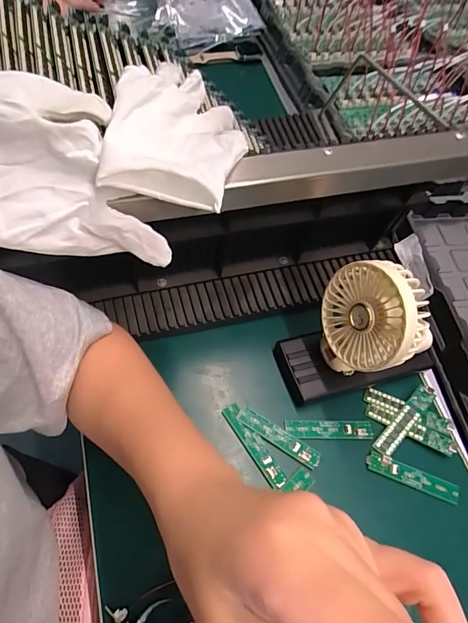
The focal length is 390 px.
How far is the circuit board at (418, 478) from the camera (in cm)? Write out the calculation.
Opposite edges: (365, 458), (459, 497)
Physical size ≈ 9.4 cm
Apparent size = sqrt((459 - 365)^2 + (497 - 458)^2) = 102 px
Distance from the camera = focal length * physical size / apparent size = 390 * 9.4 / 102 = 35.9 cm
